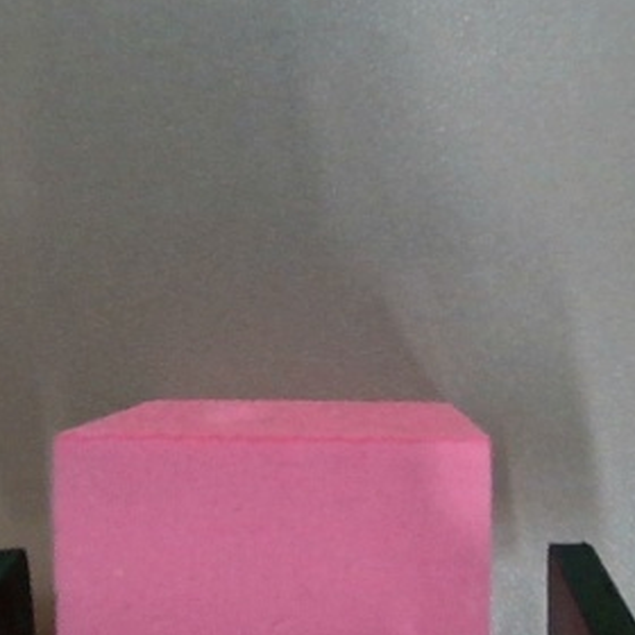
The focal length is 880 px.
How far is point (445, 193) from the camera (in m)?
0.18
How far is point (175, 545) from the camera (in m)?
0.12
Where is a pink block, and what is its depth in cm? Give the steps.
Position in the image: (277, 563)
Endpoints: (57, 590), (488, 590)
Span in pixels = 488 − 57 = 431 px
True span ≈ 5.9 cm
Depth = focal length × true span ÷ span in pixels = 880 × 5.9 ÷ 431 = 12.0 cm
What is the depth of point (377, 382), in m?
0.18
